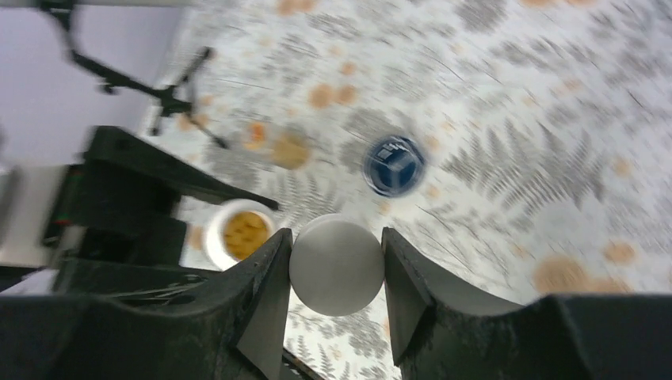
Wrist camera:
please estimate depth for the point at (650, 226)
0.308 m

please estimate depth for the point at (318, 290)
0.135 m

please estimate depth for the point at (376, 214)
0.429 m

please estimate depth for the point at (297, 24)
0.532 m

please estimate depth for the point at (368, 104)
0.456 m

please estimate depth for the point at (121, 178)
0.217 m

